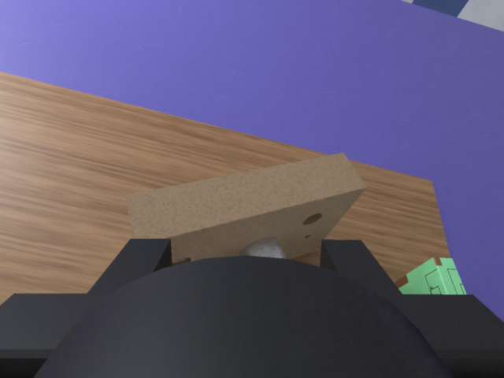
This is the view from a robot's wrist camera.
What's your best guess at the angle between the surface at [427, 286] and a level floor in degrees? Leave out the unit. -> 90
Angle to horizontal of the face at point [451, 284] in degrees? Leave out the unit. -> 0
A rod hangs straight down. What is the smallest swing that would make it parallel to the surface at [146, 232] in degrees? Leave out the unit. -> 90
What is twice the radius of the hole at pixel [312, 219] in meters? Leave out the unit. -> 0.015
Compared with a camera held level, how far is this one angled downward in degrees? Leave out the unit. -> 53
